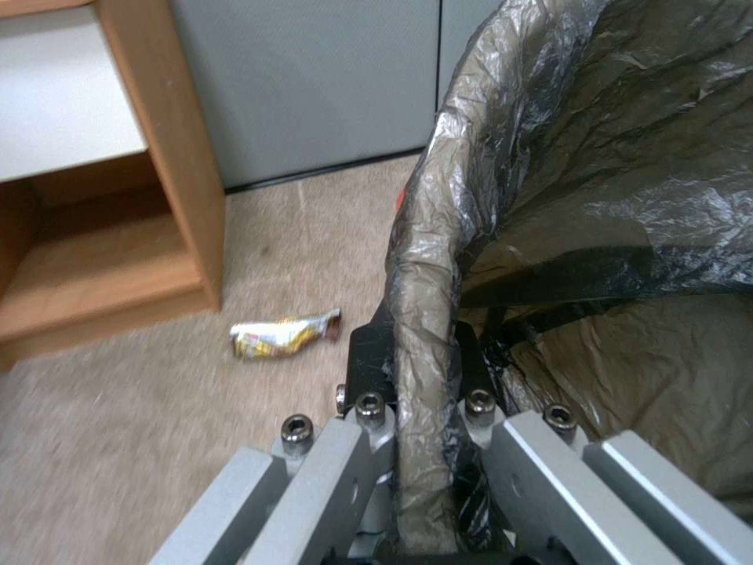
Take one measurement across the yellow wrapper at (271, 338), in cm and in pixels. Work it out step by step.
Actual span ≈ 20.5 cm
Endpoints: (232, 345), (339, 328)
Span in the image = √((339 − 232)² + (345 − 328)²) = 108 px
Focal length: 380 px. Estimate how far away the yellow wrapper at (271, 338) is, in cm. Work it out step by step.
Distance = focal length × actual span / span in the image = 380 × 20.5 / 108 = 72.1 cm
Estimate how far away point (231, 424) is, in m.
0.655
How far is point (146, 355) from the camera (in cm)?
75.1
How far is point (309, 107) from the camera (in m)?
0.929
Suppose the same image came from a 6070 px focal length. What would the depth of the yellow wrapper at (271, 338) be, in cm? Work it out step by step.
Distance = focal length × actual span / span in the image = 6070 × 20.5 / 108 = 1152.2 cm
